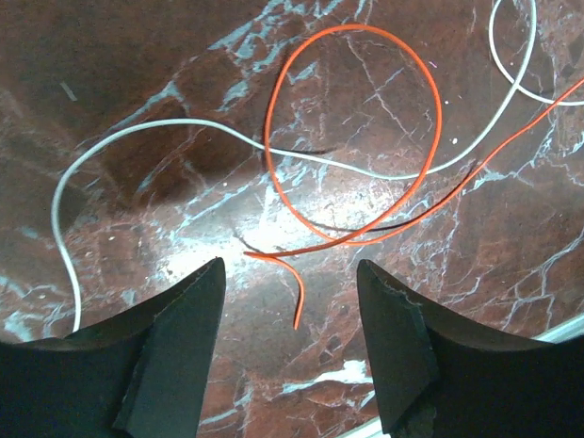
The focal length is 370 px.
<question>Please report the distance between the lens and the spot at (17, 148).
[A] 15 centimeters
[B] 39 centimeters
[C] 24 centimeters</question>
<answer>[A]</answer>
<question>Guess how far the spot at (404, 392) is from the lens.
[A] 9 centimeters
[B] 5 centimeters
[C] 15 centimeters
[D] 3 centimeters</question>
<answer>[A]</answer>
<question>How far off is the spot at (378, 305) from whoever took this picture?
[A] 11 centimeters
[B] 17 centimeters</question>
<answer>[A]</answer>
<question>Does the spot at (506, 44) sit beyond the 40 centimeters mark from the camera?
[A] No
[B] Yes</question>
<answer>[A]</answer>
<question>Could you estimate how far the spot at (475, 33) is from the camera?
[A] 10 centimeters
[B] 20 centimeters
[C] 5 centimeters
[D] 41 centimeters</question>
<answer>[B]</answer>
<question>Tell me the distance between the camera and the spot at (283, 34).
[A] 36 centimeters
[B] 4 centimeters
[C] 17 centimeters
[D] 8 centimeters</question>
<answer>[C]</answer>
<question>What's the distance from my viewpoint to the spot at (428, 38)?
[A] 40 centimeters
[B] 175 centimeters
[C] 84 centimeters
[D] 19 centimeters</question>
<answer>[D]</answer>
